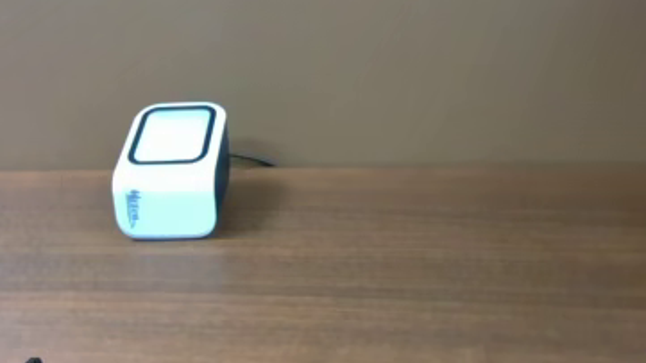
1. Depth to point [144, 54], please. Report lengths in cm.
60.1
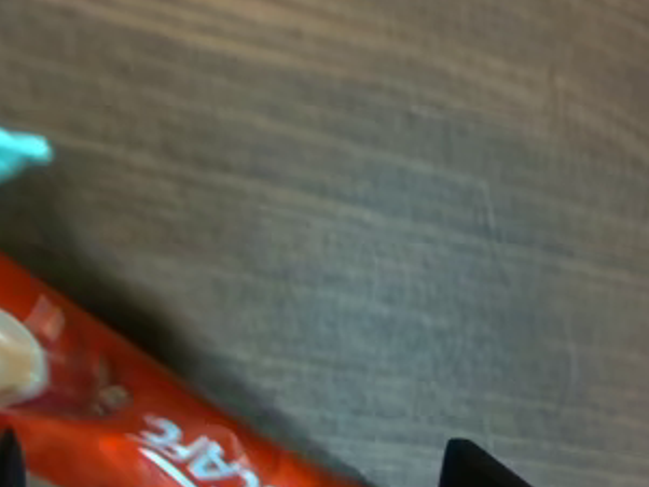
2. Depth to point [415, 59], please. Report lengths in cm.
13.7
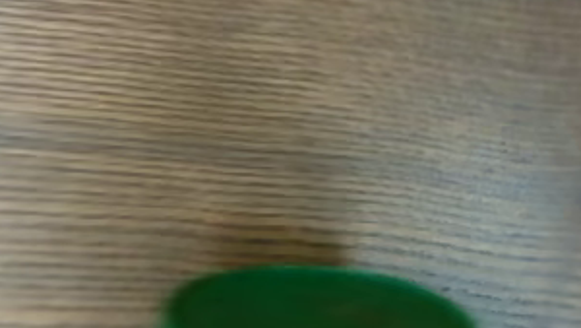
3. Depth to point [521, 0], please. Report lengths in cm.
16.8
